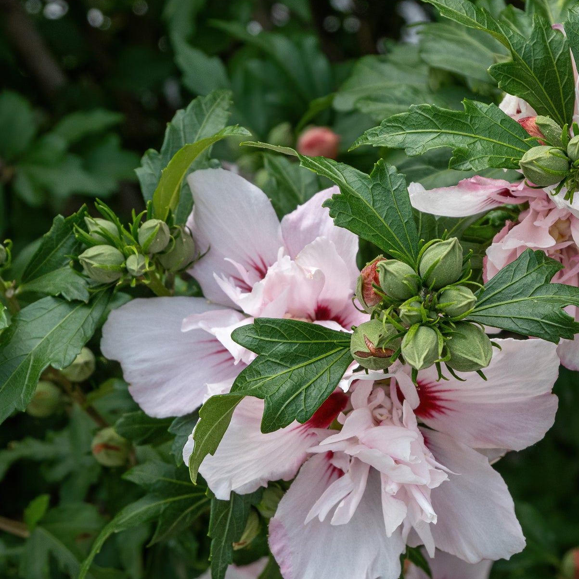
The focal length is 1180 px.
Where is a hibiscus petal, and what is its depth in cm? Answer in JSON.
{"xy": [333, 545], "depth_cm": 32.9}
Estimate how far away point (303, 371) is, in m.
0.310
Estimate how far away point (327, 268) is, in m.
0.337
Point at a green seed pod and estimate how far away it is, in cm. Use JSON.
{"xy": [545, 166], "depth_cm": 31.3}
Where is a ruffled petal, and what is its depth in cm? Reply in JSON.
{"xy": [495, 397], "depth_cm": 32.9}
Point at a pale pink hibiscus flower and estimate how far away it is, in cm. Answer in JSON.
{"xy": [392, 471], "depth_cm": 30.9}
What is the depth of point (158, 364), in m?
0.349
